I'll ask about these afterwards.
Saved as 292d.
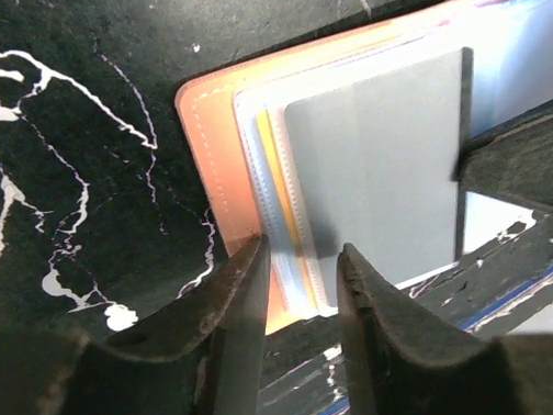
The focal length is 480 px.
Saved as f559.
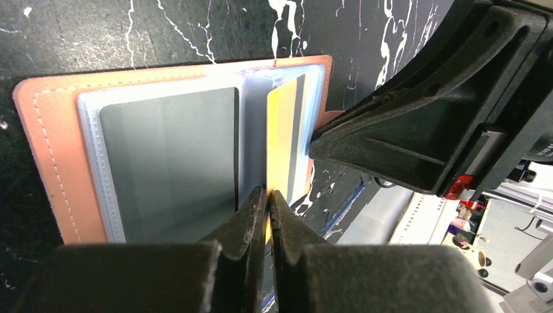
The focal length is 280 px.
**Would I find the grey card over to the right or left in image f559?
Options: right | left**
left

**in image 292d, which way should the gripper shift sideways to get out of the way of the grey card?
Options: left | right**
left

